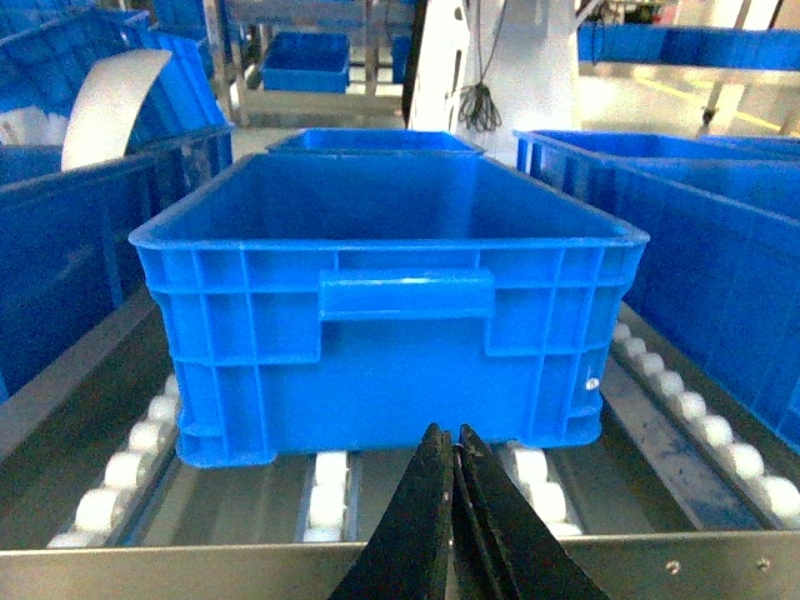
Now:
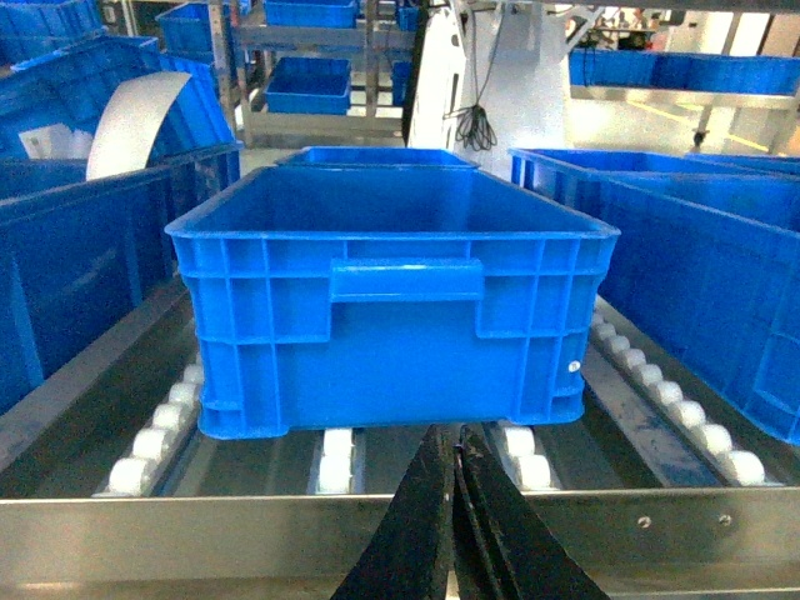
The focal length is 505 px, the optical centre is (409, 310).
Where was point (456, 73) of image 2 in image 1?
[459, 49]
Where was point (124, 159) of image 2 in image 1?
[100, 146]
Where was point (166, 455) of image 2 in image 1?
[143, 482]
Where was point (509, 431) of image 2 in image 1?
[519, 454]
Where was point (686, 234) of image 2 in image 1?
[713, 231]
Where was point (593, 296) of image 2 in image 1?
[616, 308]
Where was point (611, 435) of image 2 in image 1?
[633, 460]
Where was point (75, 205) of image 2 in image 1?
[40, 201]
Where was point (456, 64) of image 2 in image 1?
[460, 39]
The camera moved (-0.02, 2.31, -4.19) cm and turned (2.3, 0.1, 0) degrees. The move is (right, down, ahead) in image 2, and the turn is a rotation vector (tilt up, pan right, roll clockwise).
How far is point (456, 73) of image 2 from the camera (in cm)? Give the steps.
Match in image 1: (459, 49)
Lens distortion: small
Corrected for the turn = (459, 49) rotated by (-2.3, -0.1, 0) degrees = (457, 74)
Parallax in x = 457 - 456 = 1 px, too small to triangulate
Depth by eye: about 147.4 cm
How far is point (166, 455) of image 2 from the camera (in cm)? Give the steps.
Match in image 1: (143, 482)
Lens distortion: small
Corrected for the turn = (143, 482) rotated by (-2.3, -0.1, 0) degrees = (138, 505)
Parallax in y = 505 - 455 = 50 px
Pixels from centre = 505 - 310 = 195 px
Depth = (focal length * move down - pixels from centre * move ahead) / parallax = (505 * 2.31 - 195 * (-4.19)) / 50 = (1166.55 - (-817.05)) / 50 = 1983.6 / 50 = 39.7 cm
